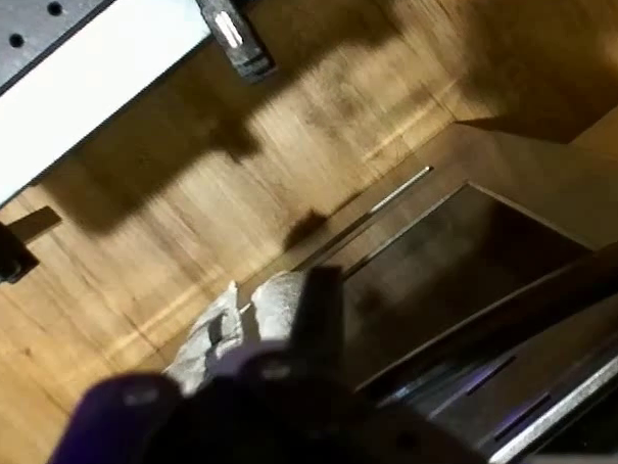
The depth of the handle at pixel (559, 298) is 39.4 centimeters.
From the handle at pixel (559, 298) to the spot at pixel (359, 290) it is 39.5 centimeters.
The estimated depth of the spot at pixel (359, 290) from the camera is 77.9 centimeters.
The distance between the lens and the spot at pixel (136, 311) is 130.6 centimeters.
The distance between the camera and the spot at pixel (482, 144) comes out to 98.5 centimeters.
From the viewpoint of this photo, the spot at pixel (188, 365) is 67.1 centimeters away.
